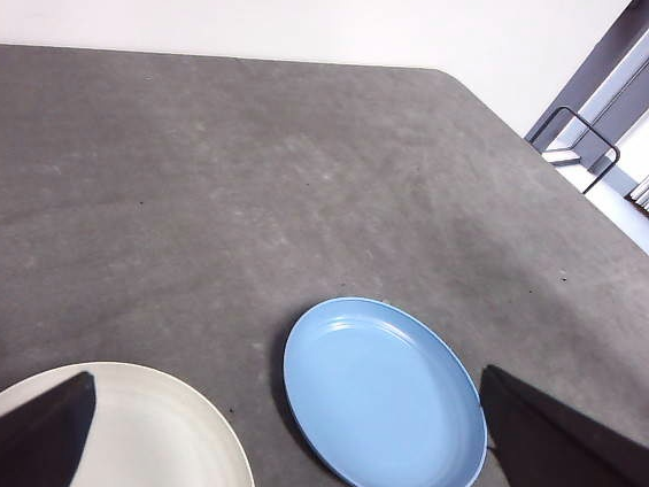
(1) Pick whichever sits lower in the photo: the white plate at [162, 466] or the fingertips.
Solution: the white plate at [162, 466]
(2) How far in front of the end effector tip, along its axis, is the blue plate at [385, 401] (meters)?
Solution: 0.295 m
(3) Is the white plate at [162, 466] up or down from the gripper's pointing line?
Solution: down
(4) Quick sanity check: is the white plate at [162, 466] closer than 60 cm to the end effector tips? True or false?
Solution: true
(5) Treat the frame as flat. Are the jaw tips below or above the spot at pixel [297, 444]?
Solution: above
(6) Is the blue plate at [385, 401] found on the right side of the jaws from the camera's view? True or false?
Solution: true
